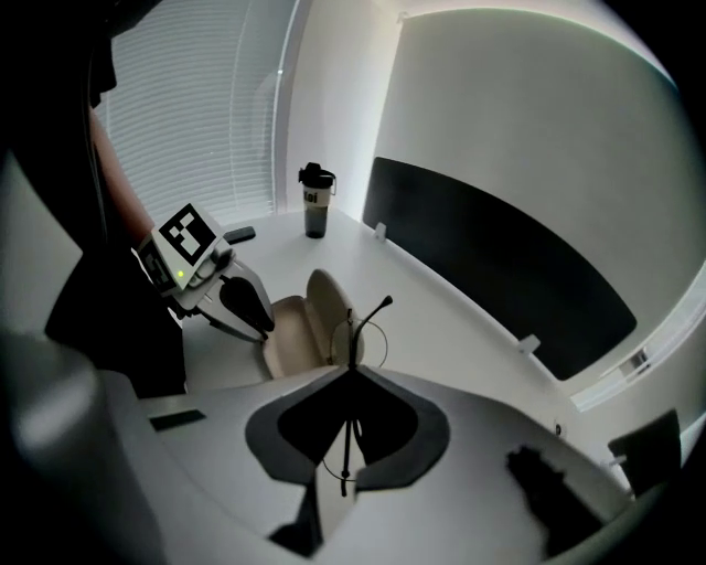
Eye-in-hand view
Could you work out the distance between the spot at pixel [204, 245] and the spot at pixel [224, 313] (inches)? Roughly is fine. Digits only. 3
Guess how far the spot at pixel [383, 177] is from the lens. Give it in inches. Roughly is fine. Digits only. 18
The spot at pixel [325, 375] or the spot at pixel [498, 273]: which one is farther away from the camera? spot at pixel [498, 273]
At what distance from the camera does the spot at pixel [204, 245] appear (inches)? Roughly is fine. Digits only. 6
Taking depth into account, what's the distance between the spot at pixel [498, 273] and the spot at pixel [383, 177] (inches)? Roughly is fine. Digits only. 16
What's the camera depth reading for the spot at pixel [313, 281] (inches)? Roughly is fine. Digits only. 10
